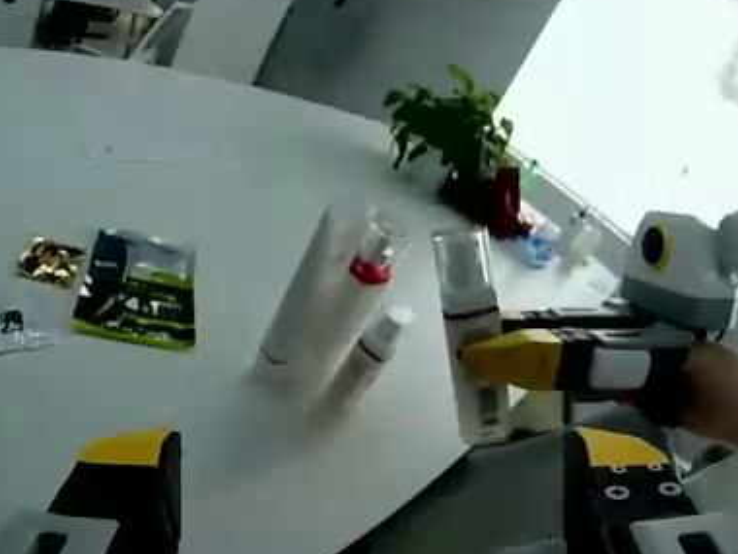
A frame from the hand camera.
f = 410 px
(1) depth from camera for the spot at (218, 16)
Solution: 2303 mm
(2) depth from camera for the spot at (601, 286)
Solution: 1367 mm
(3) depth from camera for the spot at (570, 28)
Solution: 2044 mm
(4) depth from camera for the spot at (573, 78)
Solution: 2112 mm
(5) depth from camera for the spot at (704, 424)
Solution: 184 mm
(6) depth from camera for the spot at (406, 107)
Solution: 1082 mm
